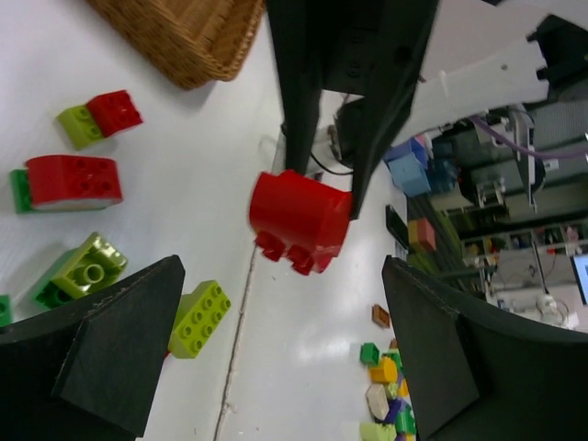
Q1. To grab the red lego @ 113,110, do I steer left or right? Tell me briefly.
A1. Going by the photo, left.

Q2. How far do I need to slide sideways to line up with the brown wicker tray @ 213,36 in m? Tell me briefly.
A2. 0.102 metres to the left, roughly.

